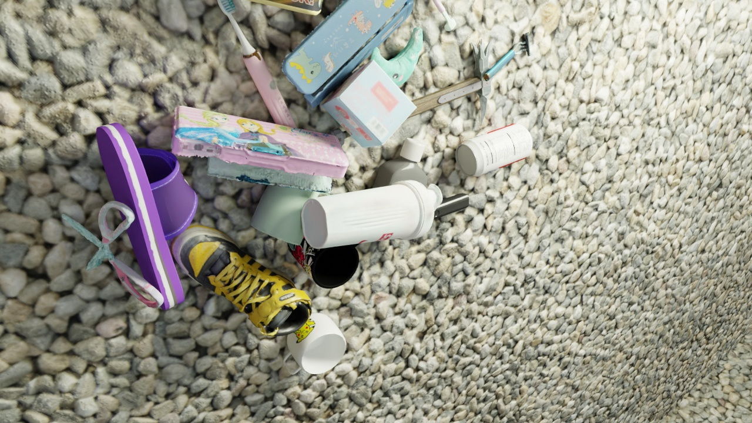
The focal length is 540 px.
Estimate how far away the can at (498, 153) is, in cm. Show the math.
Opposite edges: (457, 164), (531, 135)
Real size across the view ≈ 14.6 cm
Size in the image = sqrt((531 - 457)^2 + (164 - 135)^2) = 79 px
Distance = focal length * real size / size in the image = 540 * 14.6 / 79 = 99.8 cm
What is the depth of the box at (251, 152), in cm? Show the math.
Opposite edges: (172, 136), (347, 169)
Real size across the view ≈ 24.2 cm
Size in the image = sqrt((347 - 172)^2 + (169 - 136)^2) = 178 px
Distance = focal length * real size / size in the image = 540 * 24.2 / 178 = 73.4 cm
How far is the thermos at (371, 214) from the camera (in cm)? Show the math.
Opposite edges: (301, 219), (440, 204)
Real size across the view ≈ 21.3 cm
Size in the image = sqrt((440 - 301)^2 + (219 - 204)^2) = 140 px
Distance = focal length * real size / size in the image = 540 * 21.3 / 140 = 82.2 cm
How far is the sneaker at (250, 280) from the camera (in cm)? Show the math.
Opposite edges: (181, 233), (302, 326)
Real size across the view ≈ 22.9 cm
Size in the image = sqrt((302 - 181)^2 + (326 - 233)^2) = 153 px
Distance = focal length * real size / size in the image = 540 * 22.9 / 153 = 80.8 cm
